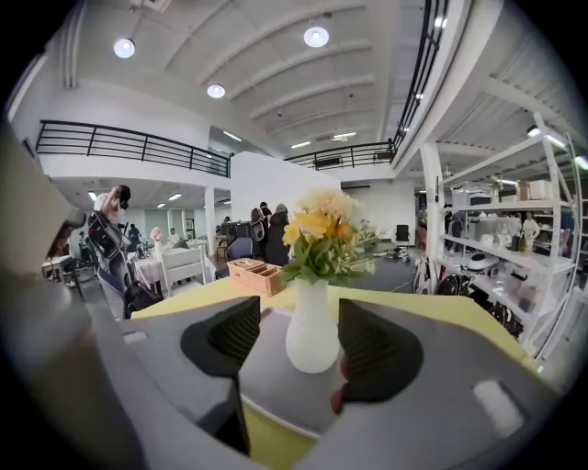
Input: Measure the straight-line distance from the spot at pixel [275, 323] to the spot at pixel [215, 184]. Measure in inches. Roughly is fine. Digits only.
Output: 196
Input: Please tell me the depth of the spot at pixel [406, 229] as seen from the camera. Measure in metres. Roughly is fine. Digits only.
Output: 4.40
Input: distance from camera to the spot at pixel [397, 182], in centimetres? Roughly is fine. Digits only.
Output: 437
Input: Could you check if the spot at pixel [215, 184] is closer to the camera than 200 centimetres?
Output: Nope.
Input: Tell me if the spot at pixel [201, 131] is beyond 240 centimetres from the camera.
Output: Yep.
